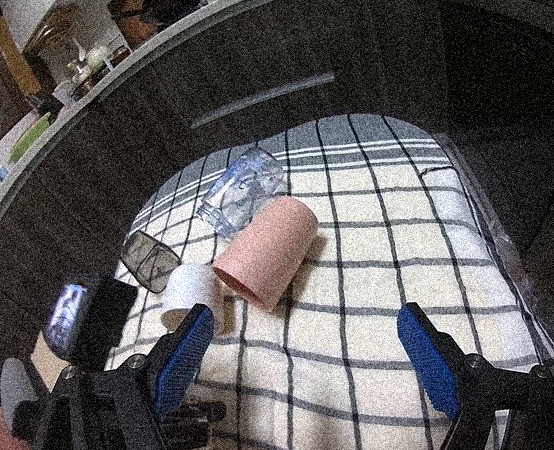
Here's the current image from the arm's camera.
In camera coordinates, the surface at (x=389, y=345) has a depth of twenty centimetres.
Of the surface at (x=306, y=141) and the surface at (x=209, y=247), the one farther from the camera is the surface at (x=306, y=141).
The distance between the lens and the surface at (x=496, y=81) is forty centimetres.
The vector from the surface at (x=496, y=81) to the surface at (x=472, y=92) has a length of sixteen centimetres.
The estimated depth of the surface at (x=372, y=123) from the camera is forty-two centimetres.
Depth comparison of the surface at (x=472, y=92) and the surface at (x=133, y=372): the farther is the surface at (x=472, y=92).
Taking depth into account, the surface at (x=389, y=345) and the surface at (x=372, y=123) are thirty-seven centimetres apart.
